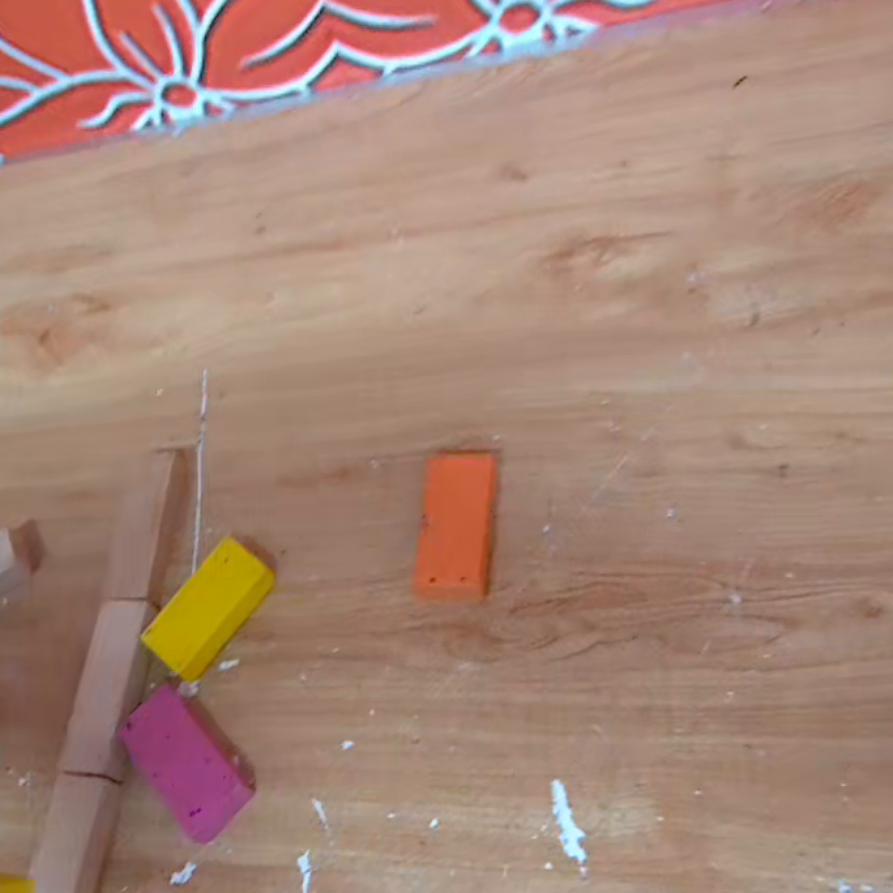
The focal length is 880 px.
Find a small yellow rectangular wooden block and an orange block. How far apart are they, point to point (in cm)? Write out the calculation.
Small yellow rectangular wooden block: pixel (222, 590), depth ≈ 39.9 cm
Orange block: pixel (457, 525), depth ≈ 37.9 cm
Gap in the image plane ≈ 10.8 cm
Depth gap = 39.9 - 37.9 = 2.0 cm
Straight-line distance = √(gap in the image plane² + depth gap²) = √(10.8² + 2.0²) = 11.0 cm
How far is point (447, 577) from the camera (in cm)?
36.9
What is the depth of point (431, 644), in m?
0.37
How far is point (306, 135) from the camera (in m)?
0.55
